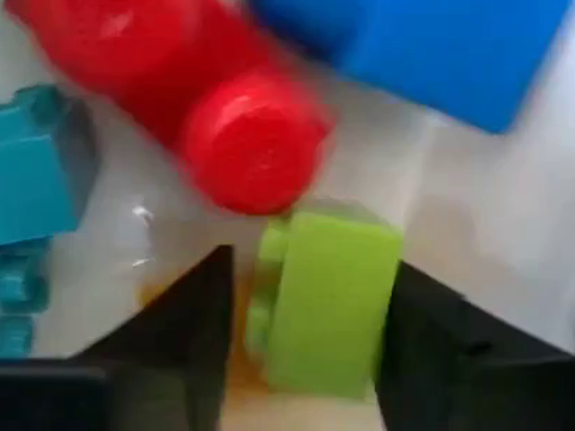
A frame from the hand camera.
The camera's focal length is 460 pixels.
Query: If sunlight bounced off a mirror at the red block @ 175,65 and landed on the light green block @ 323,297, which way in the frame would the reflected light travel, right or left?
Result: Right.
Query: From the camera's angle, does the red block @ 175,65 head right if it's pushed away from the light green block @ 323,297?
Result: No.
